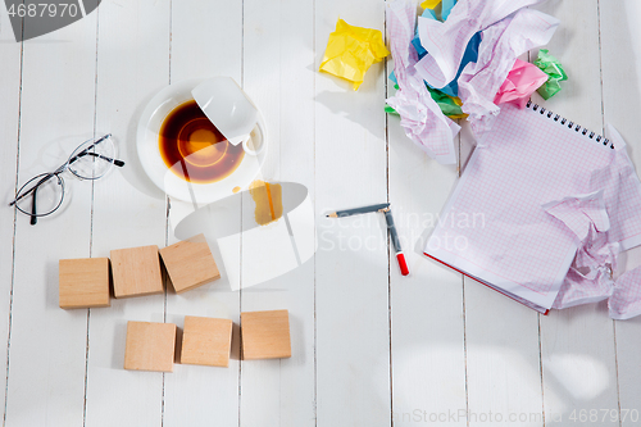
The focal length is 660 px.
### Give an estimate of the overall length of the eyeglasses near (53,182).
134 millimetres

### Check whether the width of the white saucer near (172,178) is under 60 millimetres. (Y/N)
N

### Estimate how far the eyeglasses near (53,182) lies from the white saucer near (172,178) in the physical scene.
146 millimetres

